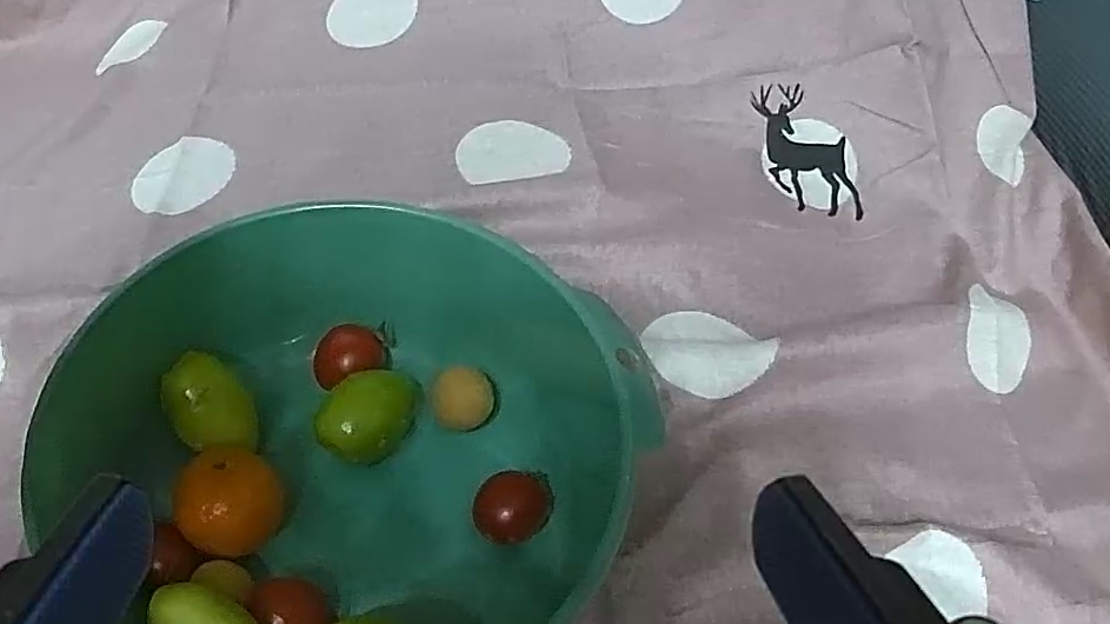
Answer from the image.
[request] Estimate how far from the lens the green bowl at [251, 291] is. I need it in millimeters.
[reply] ~297mm.
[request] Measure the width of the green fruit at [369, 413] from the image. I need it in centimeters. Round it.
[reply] ~3cm.
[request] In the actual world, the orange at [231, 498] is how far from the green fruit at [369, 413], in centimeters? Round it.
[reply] ~6cm.
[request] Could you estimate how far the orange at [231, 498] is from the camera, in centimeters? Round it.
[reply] ~24cm.
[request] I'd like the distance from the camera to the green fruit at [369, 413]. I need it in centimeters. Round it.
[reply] ~27cm.
